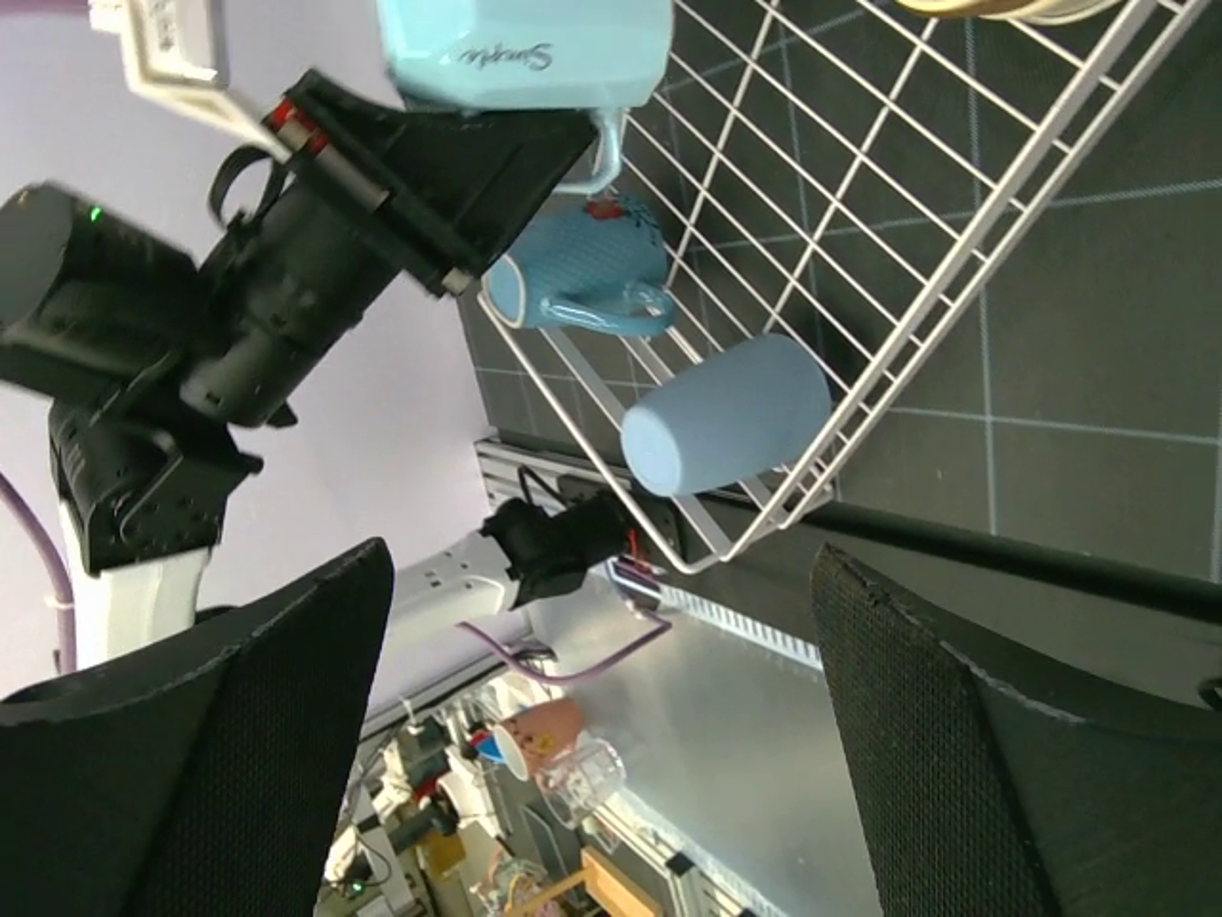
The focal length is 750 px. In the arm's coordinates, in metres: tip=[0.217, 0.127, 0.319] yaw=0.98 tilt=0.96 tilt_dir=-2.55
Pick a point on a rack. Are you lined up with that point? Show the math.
Rack: pixel (1104, 58)
Spot straight below the gripper: (1200, 271)
Offset right in the image: about -0.020 m
Offset up in the image: about 0.080 m
Image right, in the arm's axes = (cos(yaw), sin(yaw)) = (cos(0.98), sin(0.98)) = (0.557, 0.830)
Image up, in the arm's axes = (-sin(yaw), cos(yaw)) = (-0.830, 0.557)
Move = offset right * image right + offset up * image up = -0.020 * (0.557, 0.830) + 0.080 * (-0.830, 0.557) = (-0.078, 0.028) m
Target = tip + move = (0.217, 0.127) + (-0.078, 0.028) = (0.139, 0.155) m
Distance to move = sqrt((-0.078)^2 + 0.028^2) = 0.083 m
Lined up (within 0.02 m)? 0.083 >= 0.02, so no
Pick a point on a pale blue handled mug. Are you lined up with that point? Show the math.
Pale blue handled mug: pixel (587, 266)
Spot straight below the gripper: (1200, 271)
Offset right in the image: about -0.286 m
Offset up in the image: about -0.052 m
Image right, in the arm's axes = (cos(yaw), sin(yaw)) = (cos(0.98), sin(0.98)) = (0.557, 0.830)
Image up, in the arm's axes = (-sin(yaw), cos(yaw)) = (-0.830, 0.557)
Move = offset right * image right + offset up * image up = -0.286 * (0.557, 0.830) + (-0.052) * (-0.830, 0.557) = (-0.116, -0.266) m
Target = tip + move = (0.217, 0.127) + (-0.116, -0.266) = (0.101, -0.139) m
Distance to move = sqrt((-0.116)^2 + (-0.266)^2) = 0.290 m
Lined up (within 0.02 m)? 0.290 >= 0.02, so no
